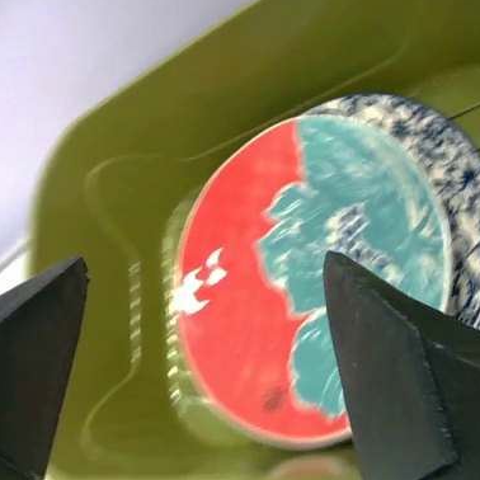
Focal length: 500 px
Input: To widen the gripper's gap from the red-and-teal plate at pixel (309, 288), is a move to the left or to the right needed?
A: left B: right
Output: A
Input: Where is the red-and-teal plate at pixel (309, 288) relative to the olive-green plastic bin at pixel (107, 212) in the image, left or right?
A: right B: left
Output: A
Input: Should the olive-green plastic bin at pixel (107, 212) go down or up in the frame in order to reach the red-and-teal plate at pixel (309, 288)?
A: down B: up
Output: A
